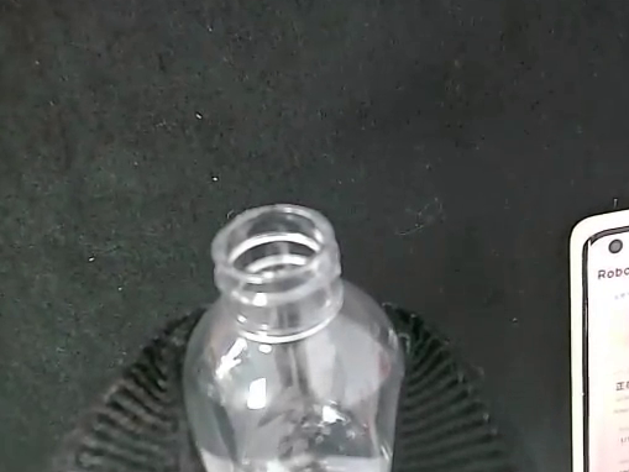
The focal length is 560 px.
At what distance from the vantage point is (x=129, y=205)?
0.603 feet

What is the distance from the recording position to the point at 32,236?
0.185m

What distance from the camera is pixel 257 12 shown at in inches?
6.71

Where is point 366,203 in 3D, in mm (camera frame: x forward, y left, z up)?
(188, -17, 11)

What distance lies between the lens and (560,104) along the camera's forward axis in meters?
0.183

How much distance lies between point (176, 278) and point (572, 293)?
139 millimetres

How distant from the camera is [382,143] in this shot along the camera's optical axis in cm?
18.3

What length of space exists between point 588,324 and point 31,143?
197 millimetres

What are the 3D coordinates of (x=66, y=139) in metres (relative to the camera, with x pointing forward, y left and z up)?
(0.177, 0.077, 0.030)

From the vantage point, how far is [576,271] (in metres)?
0.196

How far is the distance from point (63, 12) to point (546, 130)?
6.04 inches

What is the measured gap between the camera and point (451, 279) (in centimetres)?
19.7

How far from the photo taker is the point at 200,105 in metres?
0.177

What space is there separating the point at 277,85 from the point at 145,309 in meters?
0.088
